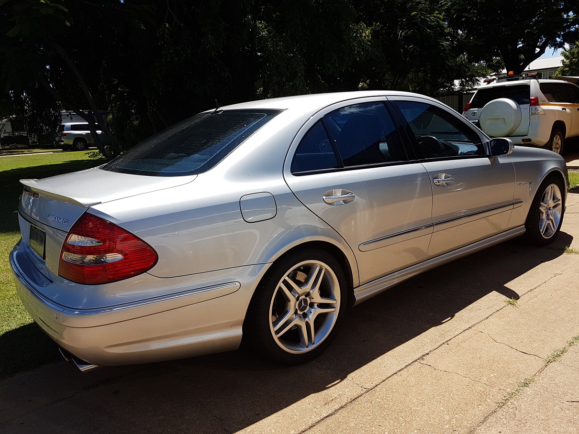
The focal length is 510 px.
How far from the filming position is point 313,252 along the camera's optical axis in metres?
2.97

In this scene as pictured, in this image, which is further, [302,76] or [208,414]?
[302,76]

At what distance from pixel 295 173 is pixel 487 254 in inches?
115

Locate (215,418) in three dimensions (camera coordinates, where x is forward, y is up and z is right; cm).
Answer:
(256, -102, -37)

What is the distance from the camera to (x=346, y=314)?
380 centimetres

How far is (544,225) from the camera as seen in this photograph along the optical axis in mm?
5062

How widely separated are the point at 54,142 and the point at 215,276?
2909 centimetres

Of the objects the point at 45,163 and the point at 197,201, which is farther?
the point at 45,163

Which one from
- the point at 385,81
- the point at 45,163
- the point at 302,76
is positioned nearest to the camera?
the point at 302,76

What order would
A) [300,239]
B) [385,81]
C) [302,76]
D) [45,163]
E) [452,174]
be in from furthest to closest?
1. [45,163]
2. [385,81]
3. [302,76]
4. [452,174]
5. [300,239]

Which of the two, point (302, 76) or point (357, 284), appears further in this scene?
point (302, 76)

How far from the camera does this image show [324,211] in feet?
9.89

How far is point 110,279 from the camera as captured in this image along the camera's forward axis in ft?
7.73

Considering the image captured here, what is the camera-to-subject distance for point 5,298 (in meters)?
4.25

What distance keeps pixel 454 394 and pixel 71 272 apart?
2.04 m

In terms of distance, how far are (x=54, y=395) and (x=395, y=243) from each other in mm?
2278

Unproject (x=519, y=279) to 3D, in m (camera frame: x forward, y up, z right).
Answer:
(4.31, -0.53, 1.95)

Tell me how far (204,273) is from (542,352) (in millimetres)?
2074

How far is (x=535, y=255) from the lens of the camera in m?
4.94

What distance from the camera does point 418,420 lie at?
8.13 feet

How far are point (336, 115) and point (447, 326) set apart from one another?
1620 millimetres

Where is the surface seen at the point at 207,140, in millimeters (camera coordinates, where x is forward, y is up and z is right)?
(3098, 464, -496)

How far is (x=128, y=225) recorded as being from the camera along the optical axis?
2.37 metres
